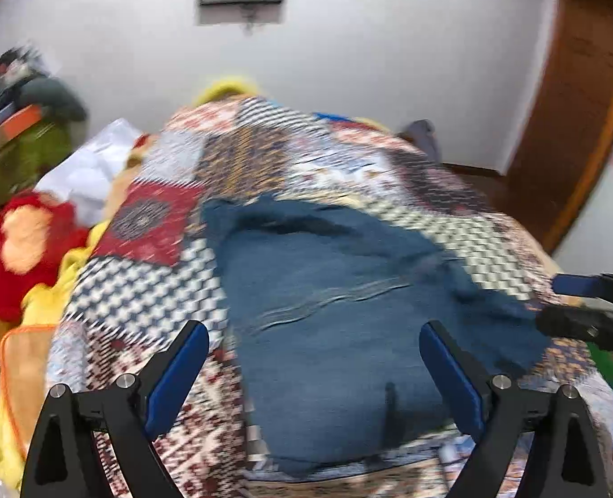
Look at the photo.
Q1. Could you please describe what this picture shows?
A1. A dark blue garment lies on a colourful patchwork covering, with black and blue gripper fingers at the edges of the view and assorted items off to the left.

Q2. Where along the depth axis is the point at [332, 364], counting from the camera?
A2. 0.187 meters

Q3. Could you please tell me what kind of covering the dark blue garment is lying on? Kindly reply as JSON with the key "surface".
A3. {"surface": "patchwork fabric"}

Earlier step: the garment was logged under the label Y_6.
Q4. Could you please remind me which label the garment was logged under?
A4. The label Y_6.

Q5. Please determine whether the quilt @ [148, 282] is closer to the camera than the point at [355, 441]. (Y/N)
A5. N

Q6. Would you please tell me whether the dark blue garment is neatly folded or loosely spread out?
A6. The dark blue garment is loosely spread out.

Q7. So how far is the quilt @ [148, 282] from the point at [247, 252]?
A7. 0.155 meters

